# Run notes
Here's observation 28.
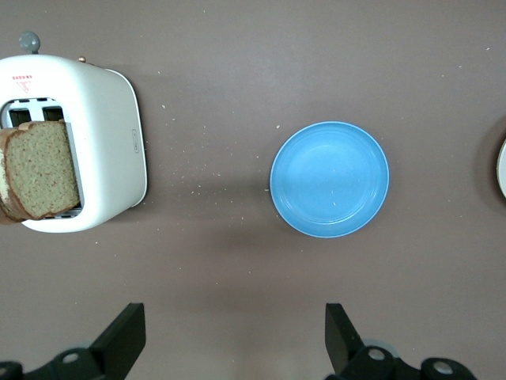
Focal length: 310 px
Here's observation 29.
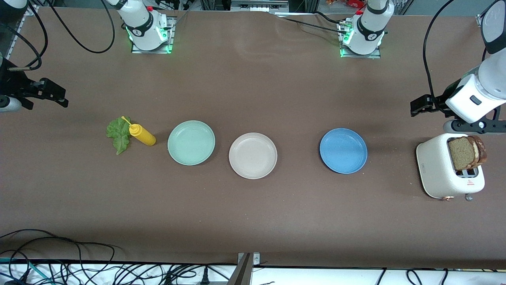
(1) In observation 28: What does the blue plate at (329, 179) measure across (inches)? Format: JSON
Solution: {"result_in": 7.9}
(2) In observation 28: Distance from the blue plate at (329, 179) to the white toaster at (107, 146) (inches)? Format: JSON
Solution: {"result_in": 13.8}
